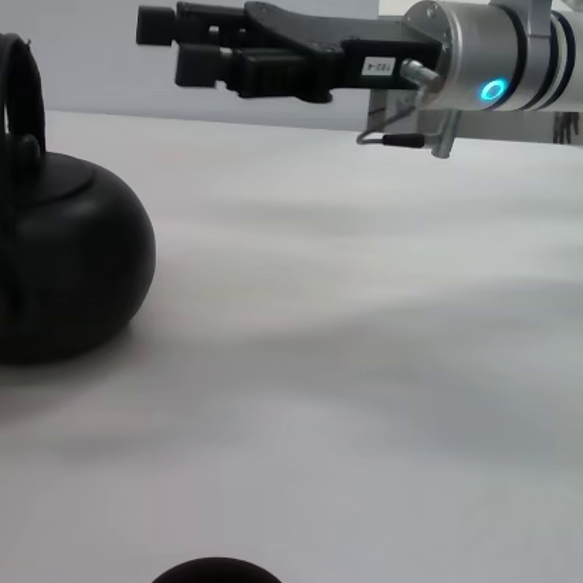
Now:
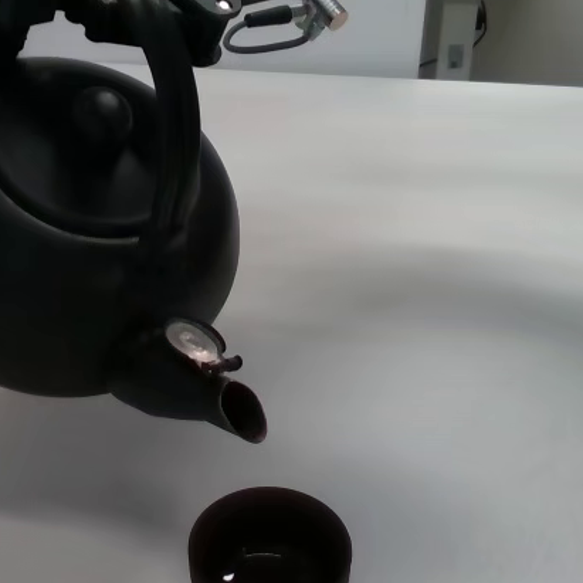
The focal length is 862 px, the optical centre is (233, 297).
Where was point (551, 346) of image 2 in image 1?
[497, 402]
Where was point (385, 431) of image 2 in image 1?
[335, 492]
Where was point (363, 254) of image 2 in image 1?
[314, 308]
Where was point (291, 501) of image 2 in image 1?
[241, 570]
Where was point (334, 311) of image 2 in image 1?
[284, 366]
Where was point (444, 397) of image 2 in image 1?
[394, 456]
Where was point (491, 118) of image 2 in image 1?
[437, 171]
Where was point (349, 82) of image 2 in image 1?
[300, 134]
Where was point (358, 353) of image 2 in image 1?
[308, 410]
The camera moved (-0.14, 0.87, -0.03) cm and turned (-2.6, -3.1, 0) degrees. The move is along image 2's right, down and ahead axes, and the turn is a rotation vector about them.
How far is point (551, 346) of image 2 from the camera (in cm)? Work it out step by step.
Same point in image 1: (497, 402)
Lens distortion: small
With the camera's turn undone = (497, 402) rotated by (2.6, 3.1, 0) degrees = (548, 364)
Disparity in y = 364 - 346 = 18 px
Pixels from centre = 364 - 297 = 67 px
Depth = (focal length * move down - pixels from centre * move ahead) / disparity = (862 * 0.87 - 67 * (-0.03)) / 18 = (749.94 - (-2.01)) / 18 = 751.95 / 18 = 41.8 cm
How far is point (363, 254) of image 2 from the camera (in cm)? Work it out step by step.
Same point in image 1: (314, 308)
Lens distortion: small
With the camera's turn undone = (314, 308) rotated by (2.6, 3.1, 0) degrees = (361, 269)
Disparity in y = 269 - 254 = 15 px
Pixels from centre = 269 - 297 = -28 px
Depth = (focal length * move down - pixels from centre * move ahead) / disparity = (862 * 0.87 - (-28) * (-0.03)) / 15 = (749.94 - 0.84) / 15 = 749.1 / 15 = 49.9 cm
